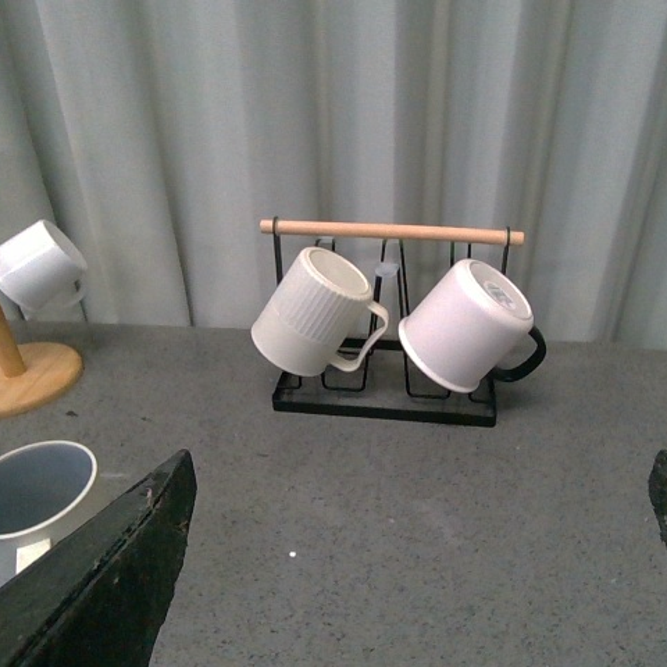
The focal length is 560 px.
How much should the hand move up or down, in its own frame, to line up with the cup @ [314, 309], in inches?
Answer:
down by 6 in
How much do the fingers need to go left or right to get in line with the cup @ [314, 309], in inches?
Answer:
left by 2 in
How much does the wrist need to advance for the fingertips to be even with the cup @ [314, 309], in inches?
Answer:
approx. 14 in
